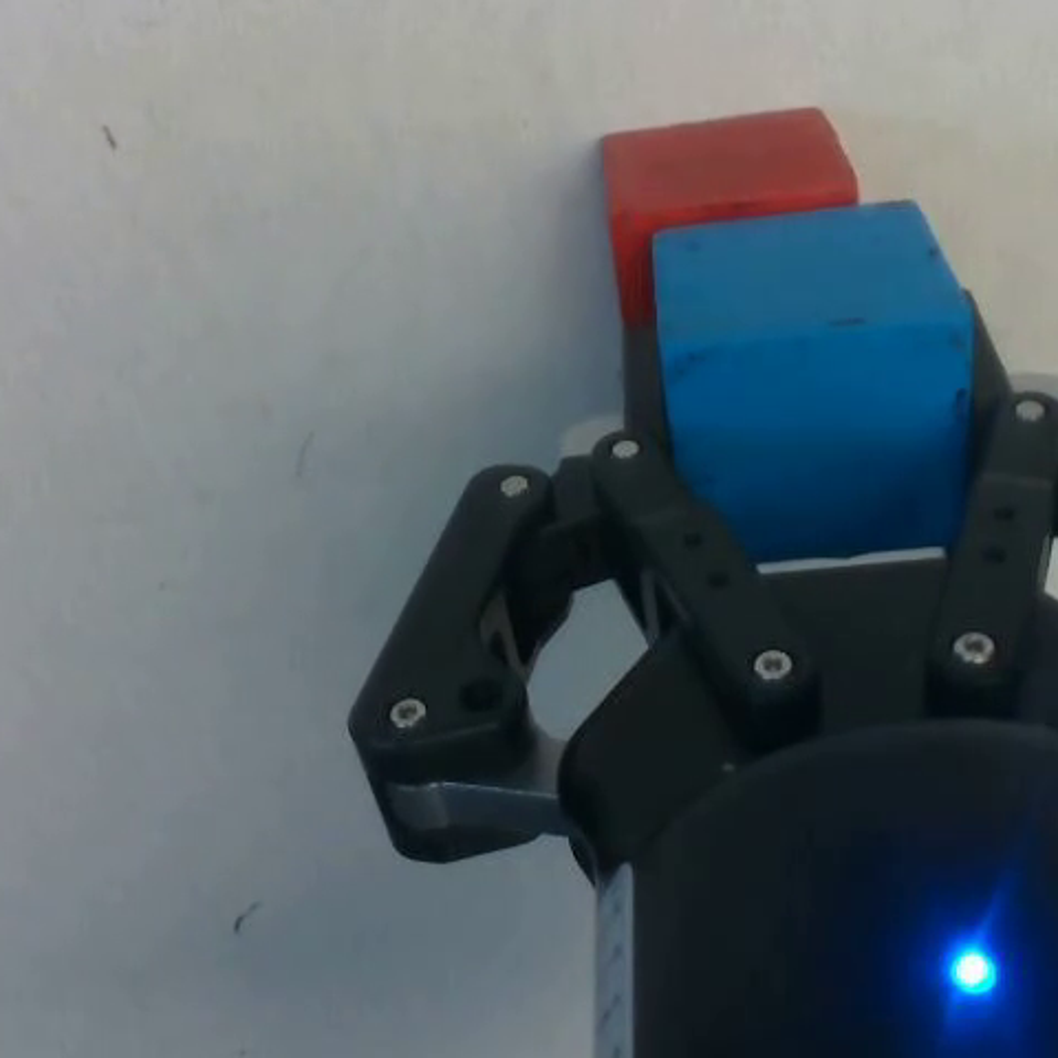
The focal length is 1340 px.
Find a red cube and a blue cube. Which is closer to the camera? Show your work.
Red cube: pixel (726, 175), depth ≈ 26.1 cm
Blue cube: pixel (814, 371), depth ≈ 19.3 cm
Comparison: 19.3 < 26.1
Closer to the camera: blue cube
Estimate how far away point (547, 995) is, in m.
0.456
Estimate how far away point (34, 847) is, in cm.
40.7
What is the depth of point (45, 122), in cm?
28.8
